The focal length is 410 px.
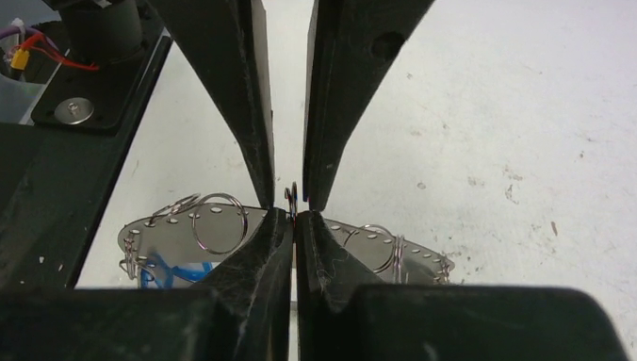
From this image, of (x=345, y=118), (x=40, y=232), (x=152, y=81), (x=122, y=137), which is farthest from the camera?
(x=152, y=81)

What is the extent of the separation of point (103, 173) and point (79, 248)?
0.06 meters

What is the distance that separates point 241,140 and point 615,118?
450mm

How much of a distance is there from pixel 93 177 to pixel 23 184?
49 mm

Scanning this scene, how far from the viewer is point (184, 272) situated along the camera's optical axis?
173 millimetres

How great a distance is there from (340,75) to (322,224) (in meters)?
0.04

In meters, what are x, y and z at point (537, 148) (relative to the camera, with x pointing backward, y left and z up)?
(-0.385, -0.203, 0.030)

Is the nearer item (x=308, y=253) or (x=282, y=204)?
(x=308, y=253)

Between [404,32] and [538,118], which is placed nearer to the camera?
[404,32]

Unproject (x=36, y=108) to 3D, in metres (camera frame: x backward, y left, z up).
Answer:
(-0.323, 0.232, 0.059)

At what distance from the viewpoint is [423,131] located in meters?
0.38

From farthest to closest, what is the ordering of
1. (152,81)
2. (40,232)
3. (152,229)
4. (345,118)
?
1. (152,81)
2. (40,232)
3. (152,229)
4. (345,118)

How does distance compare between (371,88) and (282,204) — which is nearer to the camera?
(371,88)

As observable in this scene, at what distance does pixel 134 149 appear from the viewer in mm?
323

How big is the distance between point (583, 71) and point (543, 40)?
0.198 ft

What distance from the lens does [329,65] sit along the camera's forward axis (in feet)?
0.33

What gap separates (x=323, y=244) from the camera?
0.11 metres

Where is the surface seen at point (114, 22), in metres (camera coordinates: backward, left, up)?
(-0.332, 0.172, 0.133)

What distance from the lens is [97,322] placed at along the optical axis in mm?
32

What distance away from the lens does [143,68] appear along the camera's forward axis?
0.37 meters

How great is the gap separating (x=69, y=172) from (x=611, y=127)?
498 mm

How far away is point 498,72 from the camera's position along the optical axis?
0.45 meters

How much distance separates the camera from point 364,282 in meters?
0.08
